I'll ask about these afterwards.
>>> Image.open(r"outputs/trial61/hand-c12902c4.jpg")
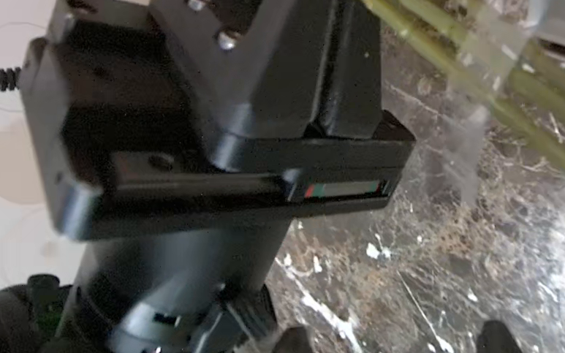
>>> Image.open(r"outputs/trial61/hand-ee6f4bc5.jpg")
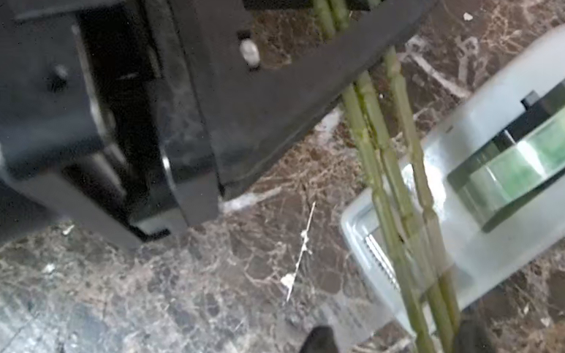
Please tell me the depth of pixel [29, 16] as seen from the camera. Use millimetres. 75mm.
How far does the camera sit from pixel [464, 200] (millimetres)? 164mm.
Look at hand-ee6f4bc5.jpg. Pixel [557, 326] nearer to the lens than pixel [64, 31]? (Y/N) N.
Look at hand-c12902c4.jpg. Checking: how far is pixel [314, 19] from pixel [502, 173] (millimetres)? 103mm.
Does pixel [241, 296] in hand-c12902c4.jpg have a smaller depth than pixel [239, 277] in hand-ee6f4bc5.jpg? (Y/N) Y.
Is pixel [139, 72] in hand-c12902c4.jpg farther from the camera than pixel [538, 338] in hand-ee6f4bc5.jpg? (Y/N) N.
